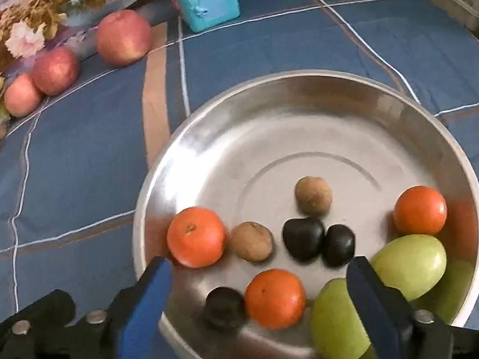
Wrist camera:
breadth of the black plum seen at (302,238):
1.0 in
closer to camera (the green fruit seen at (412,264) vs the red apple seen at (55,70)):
the green fruit
